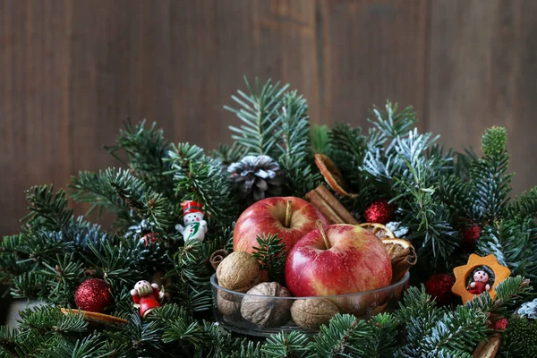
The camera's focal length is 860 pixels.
Would the walnut near column 267, row 305 make it through a 14 mm-wide passage? Answer in JSON. -> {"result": false}
hey which is further back, the cinnamon stick near column 330, row 206 or the walnut near column 267, row 305
Answer in JSON. -> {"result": "cinnamon stick"}
From the image, estimate how long the red apple near column 337, row 262 really is. Answer in mm. Answer in JSON. -> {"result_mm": 72}
